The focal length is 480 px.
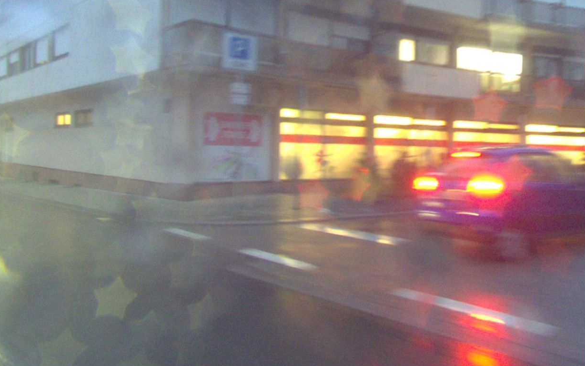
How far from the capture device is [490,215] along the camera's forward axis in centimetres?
567

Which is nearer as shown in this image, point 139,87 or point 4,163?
point 139,87

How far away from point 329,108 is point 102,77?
7708mm

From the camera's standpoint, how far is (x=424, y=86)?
1648 centimetres

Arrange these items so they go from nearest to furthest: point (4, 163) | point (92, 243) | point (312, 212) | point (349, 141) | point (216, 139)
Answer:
point (312, 212), point (216, 139), point (349, 141), point (92, 243), point (4, 163)

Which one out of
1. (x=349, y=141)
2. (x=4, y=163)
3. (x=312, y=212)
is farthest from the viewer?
(x=4, y=163)

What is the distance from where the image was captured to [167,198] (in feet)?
49.2

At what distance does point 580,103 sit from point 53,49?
22.4 meters

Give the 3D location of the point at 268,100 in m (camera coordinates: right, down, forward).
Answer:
(-0.74, -2.53, 15.03)

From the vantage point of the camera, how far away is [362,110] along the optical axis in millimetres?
17688

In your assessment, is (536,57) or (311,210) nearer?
(311,210)

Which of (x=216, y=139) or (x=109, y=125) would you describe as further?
(x=109, y=125)

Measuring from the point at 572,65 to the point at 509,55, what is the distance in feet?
12.7

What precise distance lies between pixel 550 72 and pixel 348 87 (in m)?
11.8

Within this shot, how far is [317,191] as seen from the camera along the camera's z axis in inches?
661

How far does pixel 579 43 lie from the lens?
19831mm

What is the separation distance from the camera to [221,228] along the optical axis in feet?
49.5

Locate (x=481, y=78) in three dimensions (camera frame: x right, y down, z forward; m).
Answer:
(7.30, -3.90, 17.44)

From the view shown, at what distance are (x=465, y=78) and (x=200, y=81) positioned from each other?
9645 mm

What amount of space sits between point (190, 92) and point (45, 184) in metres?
13.8

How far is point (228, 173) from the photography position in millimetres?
15175

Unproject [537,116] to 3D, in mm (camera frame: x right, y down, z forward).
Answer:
(11196, -2923, 20519)

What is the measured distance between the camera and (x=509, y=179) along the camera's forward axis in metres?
5.72
